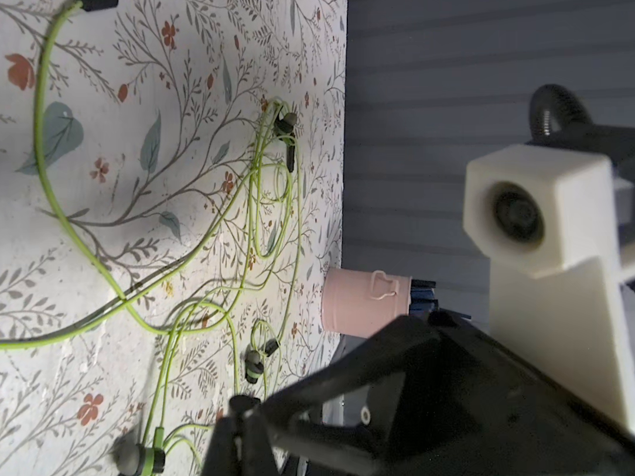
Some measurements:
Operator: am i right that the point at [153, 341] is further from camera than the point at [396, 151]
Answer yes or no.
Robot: No
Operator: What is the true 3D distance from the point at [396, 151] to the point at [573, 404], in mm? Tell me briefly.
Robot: ~581 mm
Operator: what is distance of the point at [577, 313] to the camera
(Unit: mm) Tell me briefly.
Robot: The camera is 141 mm from the point at [577, 313].
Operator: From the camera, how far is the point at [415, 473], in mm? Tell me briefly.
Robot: 120 mm, roughly.
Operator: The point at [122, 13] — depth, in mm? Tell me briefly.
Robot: Roughly 162 mm from the viewpoint.
